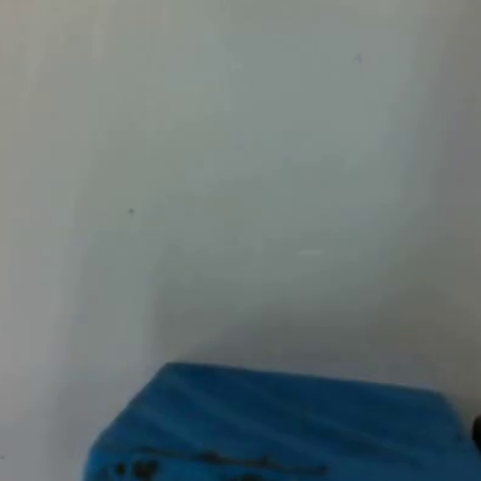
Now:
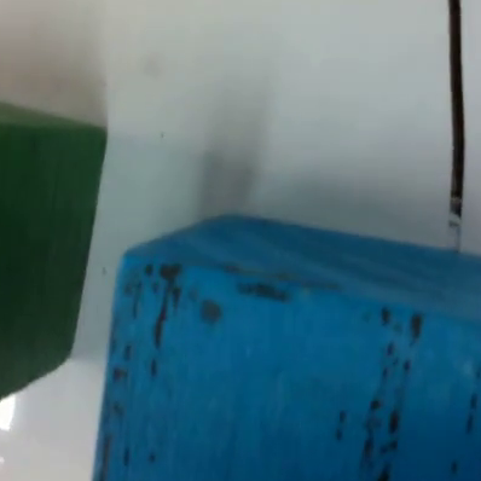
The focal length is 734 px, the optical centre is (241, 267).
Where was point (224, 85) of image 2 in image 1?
out of view
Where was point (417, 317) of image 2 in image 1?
moved
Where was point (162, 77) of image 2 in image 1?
out of view
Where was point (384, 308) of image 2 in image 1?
moved
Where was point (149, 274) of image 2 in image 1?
moved
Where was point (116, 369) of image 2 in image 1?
out of view
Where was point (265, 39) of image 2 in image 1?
out of view
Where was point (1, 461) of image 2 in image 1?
out of view
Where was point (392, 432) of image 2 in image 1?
out of view
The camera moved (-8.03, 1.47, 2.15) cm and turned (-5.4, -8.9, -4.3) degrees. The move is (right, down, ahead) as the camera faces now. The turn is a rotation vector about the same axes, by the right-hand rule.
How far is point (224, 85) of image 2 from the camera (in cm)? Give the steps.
Match in image 1: out of view, so can't triangulate
Depth by eye ~ 14.3 cm
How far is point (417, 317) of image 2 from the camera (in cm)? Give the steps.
Match in image 1: it moved, so can't triangulate
Depth by eye ~ 9.0 cm
